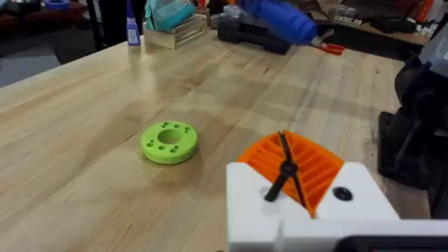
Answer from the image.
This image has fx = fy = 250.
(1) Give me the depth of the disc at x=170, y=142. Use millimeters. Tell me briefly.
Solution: Roughly 421 millimeters.
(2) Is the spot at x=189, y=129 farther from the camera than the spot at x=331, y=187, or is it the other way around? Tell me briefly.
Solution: Looks like the spot at x=189, y=129.
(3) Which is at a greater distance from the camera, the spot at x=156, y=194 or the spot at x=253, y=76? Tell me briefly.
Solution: The spot at x=253, y=76, I'd say.
